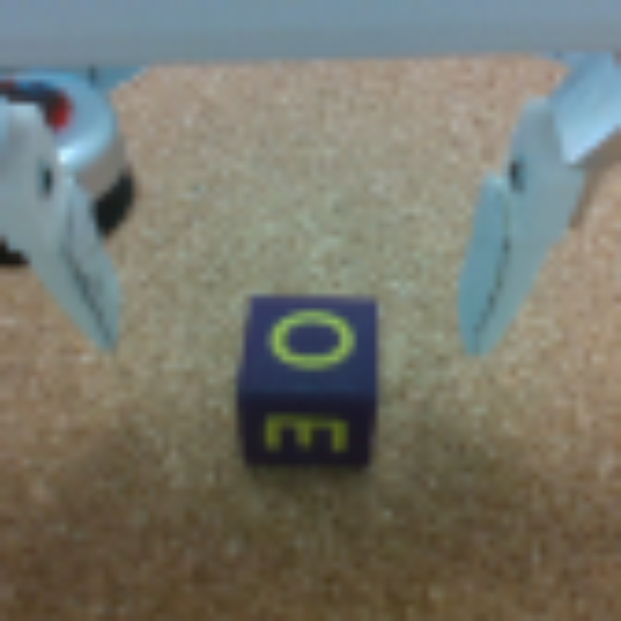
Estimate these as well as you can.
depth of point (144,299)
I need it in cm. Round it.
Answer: 26 cm
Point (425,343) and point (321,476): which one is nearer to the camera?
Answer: point (321,476)
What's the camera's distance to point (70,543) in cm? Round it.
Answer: 20 cm
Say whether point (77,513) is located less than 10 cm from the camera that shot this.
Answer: no
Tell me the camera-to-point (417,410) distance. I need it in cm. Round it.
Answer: 23 cm
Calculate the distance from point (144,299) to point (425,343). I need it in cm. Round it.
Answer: 10 cm
